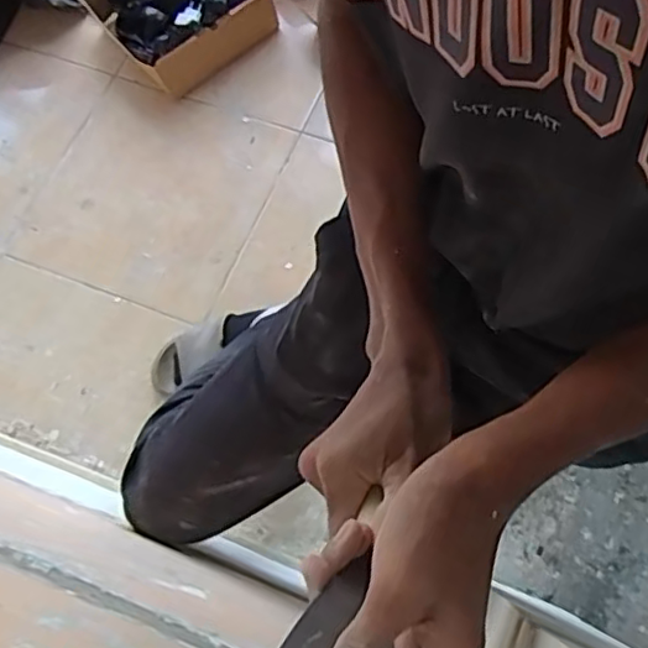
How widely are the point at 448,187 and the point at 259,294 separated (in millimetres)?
848

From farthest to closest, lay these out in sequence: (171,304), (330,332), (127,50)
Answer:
(127,50), (171,304), (330,332)

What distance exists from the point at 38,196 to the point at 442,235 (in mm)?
1144

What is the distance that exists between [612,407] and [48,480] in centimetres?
100.4

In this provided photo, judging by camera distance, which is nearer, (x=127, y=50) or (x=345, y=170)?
(x=345, y=170)

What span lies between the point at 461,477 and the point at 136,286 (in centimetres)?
103.4

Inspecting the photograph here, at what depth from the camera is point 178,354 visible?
1.17 meters

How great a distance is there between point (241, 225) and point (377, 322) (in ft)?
2.90

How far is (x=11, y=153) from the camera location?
4.643 feet

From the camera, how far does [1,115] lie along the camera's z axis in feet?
4.75

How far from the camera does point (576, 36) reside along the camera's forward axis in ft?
0.72

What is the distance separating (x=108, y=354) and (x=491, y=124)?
1055 mm

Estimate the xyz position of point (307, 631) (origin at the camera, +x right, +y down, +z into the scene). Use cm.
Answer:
(-0.5, 12.7, 31.6)

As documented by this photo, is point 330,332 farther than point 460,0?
Yes

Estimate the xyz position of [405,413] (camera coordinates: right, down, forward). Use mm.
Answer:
(46, 49, 400)

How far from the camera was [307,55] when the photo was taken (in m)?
1.41

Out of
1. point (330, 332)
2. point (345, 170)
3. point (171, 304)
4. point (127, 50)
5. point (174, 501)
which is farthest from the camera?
point (127, 50)

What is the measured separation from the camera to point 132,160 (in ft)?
4.50

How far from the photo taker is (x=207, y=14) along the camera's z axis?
1426mm

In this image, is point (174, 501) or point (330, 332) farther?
point (174, 501)

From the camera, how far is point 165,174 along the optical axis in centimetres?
134.7

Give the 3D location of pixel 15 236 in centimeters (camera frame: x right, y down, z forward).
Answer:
(-54.7, -16.3, 135.0)

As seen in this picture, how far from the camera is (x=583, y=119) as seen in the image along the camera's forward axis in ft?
0.81
